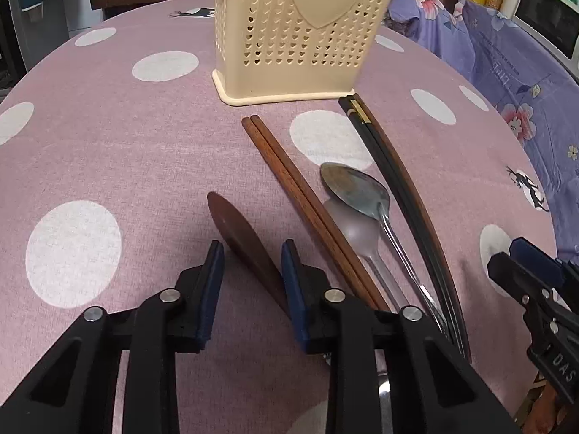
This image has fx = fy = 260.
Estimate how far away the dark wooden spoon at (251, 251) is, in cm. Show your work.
True span ≈ 1.4 cm
Endpoints: (240, 260), (263, 244)
Span in pixels = √((263 - 240)² + (260 - 244)²) = 28 px
Depth = focal length · true span / span in pixels = 260 · 1.4 / 28 = 13.0 cm
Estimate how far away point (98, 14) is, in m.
0.590
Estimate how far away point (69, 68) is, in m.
0.237
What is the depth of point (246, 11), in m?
0.140
